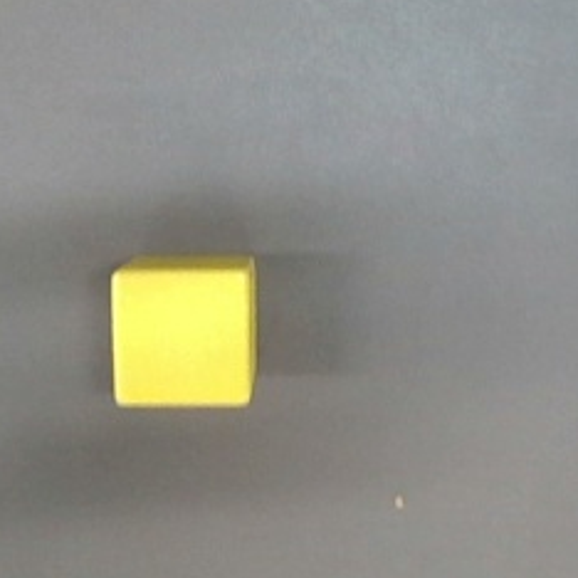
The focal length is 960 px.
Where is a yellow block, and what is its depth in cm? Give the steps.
Location: (181, 309)
Edges: (184, 258), (184, 406)
Size in the image = 406 − 258 = 148 px
True size ≈ 5.4 cm
Distance from the camera = focal length × true size ÷ size in the image = 960 × 5.4 ÷ 148 = 35.0 cm
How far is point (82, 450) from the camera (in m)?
0.395
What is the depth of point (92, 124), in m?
0.374
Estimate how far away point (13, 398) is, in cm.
39.2
